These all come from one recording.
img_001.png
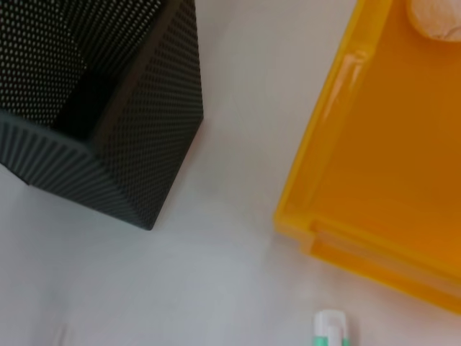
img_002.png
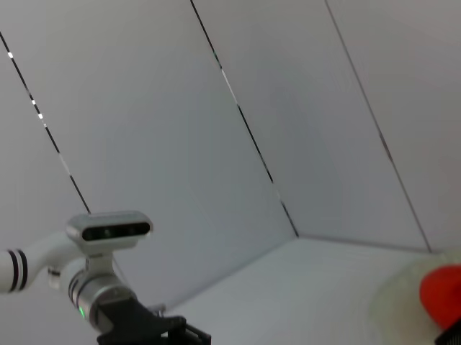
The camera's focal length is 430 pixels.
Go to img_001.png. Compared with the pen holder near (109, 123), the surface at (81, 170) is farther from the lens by 0.8 in.
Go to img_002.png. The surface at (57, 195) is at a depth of 34.6 in.
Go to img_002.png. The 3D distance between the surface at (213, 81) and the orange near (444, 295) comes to 27.3 in.
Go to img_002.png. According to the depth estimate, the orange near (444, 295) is 18.4 in from the camera.
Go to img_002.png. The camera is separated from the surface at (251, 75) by 36.5 in.
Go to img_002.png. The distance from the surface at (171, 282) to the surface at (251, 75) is 19.1 in.
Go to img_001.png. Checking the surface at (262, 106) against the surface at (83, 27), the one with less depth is the surface at (83, 27).
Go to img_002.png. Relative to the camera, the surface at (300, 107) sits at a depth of 32.8 in.
